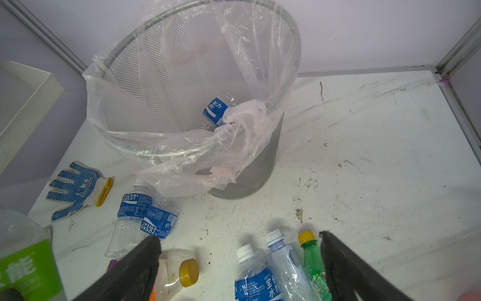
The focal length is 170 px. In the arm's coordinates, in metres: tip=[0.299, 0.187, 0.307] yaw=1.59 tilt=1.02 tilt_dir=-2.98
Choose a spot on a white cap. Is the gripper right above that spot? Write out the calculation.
White cap: pixel (244, 252)
Where the gripper would land: (269, 248)
Gap right in the image ~ -0.043 m
Gap up in the image ~ -0.005 m
Image right, in the arm's axes = (cos(yaw), sin(yaw)) = (cos(1.59), sin(1.59)) = (-0.019, 1.000)
Image up, in the arm's axes = (-sin(yaw), cos(yaw)) = (-1.000, -0.019)
Move = gap right * image right + gap up * image up = -0.043 * (-0.019, 1.000) + (-0.005) * (-1.000, -0.019) = (0.006, -0.043) m
Target = tip + move = (0.299, 0.187) + (0.006, -0.043) = (0.305, 0.144) m
Length of the move = sqrt(0.006**2 + (-0.043)**2) = 0.043 m
Lined up (within 0.02 m)? 0.043 >= 0.02, so no
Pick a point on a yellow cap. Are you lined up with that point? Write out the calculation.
Yellow cap: pixel (189, 266)
Where the gripper would land: (269, 248)
Gap right in the image ~ -0.145 m
Gap up in the image ~ -0.024 m
Image right, in the arm's axes = (cos(yaw), sin(yaw)) = (cos(1.59), sin(1.59)) = (-0.019, 1.000)
Image up, in the arm's axes = (-sin(yaw), cos(yaw)) = (-1.000, -0.019)
Move = gap right * image right + gap up * image up = -0.145 * (-0.019, 1.000) + (-0.024) * (-1.000, -0.019) = (0.027, -0.145) m
Target = tip + move = (0.299, 0.187) + (0.027, -0.145) = (0.326, 0.042) m
Length of the move = sqrt(0.027**2 + (-0.145)**2) = 0.147 m
Lined up (within 0.02 m)? 0.147 >= 0.02, so no
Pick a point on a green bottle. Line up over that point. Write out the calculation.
Green bottle: pixel (314, 269)
Where the gripper would land: (269, 248)
Gap right in the image ~ 0.072 m
Gap up in the image ~ -0.027 m
Image right, in the arm's axes = (cos(yaw), sin(yaw)) = (cos(1.59), sin(1.59)) = (-0.019, 1.000)
Image up, in the arm's axes = (-sin(yaw), cos(yaw)) = (-1.000, -0.019)
Move = gap right * image right + gap up * image up = 0.072 * (-0.019, 1.000) + (-0.027) * (-1.000, -0.019) = (0.026, 0.073) m
Target = tip + move = (0.299, 0.187) + (0.026, 0.073) = (0.325, 0.260) m
Length of the move = sqrt(0.026**2 + 0.073**2) = 0.077 m
Lined up already (within 0.02 m)? 0.077 >= 0.02, so no
